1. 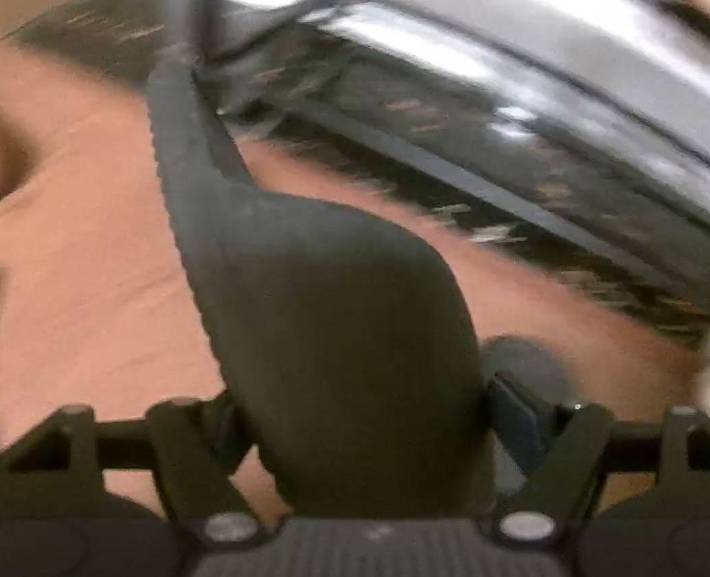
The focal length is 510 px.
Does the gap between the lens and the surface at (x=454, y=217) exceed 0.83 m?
Nope.
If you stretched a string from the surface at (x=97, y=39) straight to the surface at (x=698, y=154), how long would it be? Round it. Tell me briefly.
roughly 0.81 m
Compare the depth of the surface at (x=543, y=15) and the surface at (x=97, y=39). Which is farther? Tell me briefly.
Farther: the surface at (x=543, y=15)
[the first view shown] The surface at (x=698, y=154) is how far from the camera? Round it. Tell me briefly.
Roughly 0.55 m.
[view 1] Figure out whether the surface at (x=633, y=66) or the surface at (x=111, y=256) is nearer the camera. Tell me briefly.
That would be the surface at (x=111, y=256).
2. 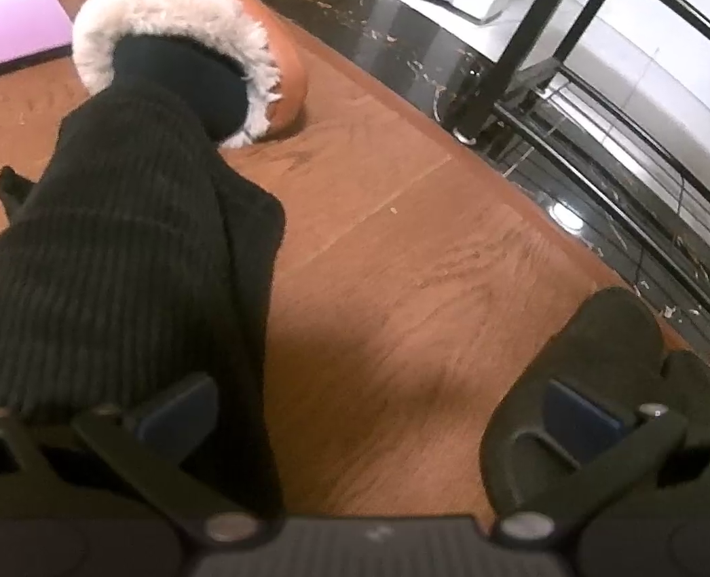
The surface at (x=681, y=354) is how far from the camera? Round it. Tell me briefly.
Its depth is about 0.42 m.
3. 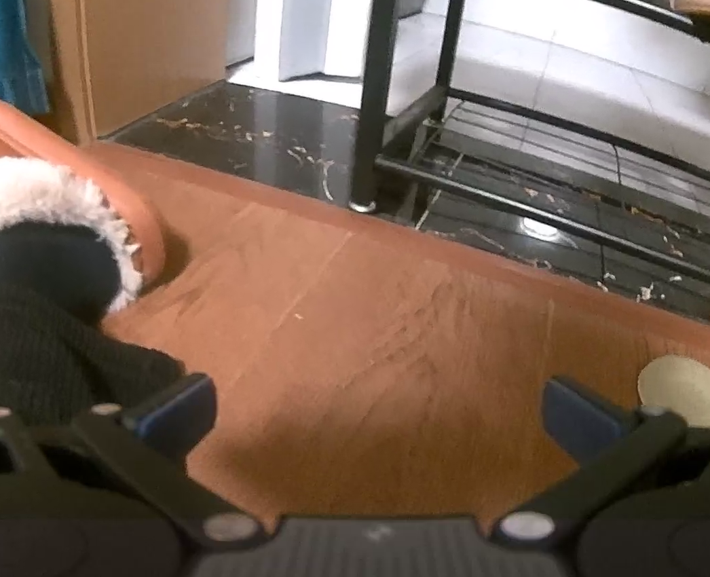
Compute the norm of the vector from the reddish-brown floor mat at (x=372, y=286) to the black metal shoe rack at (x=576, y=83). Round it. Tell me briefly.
It comes to 0.99 m.
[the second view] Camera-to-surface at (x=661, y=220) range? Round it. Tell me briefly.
Its depth is about 0.61 m.
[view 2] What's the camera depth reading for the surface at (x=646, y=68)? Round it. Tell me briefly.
Close to 1.22 m.
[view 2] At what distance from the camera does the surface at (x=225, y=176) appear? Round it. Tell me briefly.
0.31 m.
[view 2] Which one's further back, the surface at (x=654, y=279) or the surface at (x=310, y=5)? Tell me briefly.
Farther: the surface at (x=310, y=5)
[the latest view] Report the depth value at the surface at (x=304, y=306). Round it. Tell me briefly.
It's 0.38 m away.
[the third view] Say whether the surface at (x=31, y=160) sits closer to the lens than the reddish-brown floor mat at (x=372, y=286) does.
Yep.
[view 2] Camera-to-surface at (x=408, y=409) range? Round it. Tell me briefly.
0.30 m or so.
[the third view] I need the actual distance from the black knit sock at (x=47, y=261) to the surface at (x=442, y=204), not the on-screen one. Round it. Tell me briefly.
roughly 0.38 m
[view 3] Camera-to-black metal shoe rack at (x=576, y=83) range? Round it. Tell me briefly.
About 1.08 m.
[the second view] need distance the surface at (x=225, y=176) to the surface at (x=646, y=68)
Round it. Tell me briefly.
Around 1.44 m.
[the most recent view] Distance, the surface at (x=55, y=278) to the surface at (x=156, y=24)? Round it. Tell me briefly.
Approximately 0.46 m.
